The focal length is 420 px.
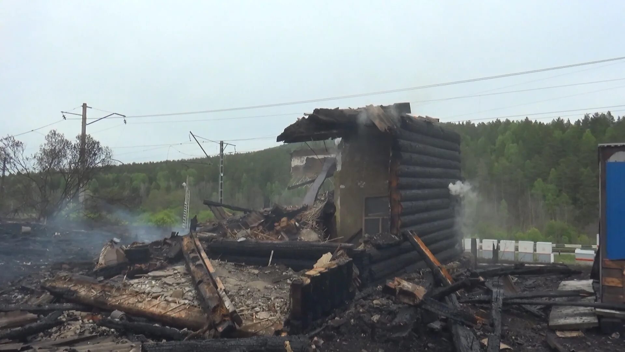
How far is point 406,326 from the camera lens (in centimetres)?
602

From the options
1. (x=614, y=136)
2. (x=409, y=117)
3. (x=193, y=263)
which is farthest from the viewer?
(x=614, y=136)

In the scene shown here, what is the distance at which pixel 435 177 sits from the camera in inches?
474

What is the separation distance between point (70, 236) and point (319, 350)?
1781 cm

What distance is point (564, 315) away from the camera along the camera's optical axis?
6281 millimetres

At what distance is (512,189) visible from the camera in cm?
3631

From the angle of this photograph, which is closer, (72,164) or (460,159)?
(460,159)

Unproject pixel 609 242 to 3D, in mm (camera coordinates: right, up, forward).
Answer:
(4566, -1014, 6398)

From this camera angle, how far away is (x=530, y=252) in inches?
729

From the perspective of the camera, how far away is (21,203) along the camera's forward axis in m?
24.1

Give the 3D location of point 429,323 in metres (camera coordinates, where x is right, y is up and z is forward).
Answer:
(1.71, -2.17, 6.10)

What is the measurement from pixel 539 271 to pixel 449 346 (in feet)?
9.90

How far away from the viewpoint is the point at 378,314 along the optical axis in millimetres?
6734

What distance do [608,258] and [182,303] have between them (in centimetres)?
685

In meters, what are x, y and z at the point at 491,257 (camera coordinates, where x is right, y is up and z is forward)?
(7.84, -3.59, 18.22)

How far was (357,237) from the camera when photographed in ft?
36.5

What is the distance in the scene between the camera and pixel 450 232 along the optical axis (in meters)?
13.1

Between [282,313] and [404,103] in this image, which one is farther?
[404,103]

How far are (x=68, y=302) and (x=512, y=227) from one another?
33045mm

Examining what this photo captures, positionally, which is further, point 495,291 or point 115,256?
point 115,256

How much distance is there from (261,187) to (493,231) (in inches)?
994

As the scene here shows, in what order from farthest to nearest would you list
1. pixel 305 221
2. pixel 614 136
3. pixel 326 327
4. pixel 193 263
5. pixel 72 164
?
1. pixel 614 136
2. pixel 72 164
3. pixel 305 221
4. pixel 193 263
5. pixel 326 327

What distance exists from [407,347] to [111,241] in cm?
845
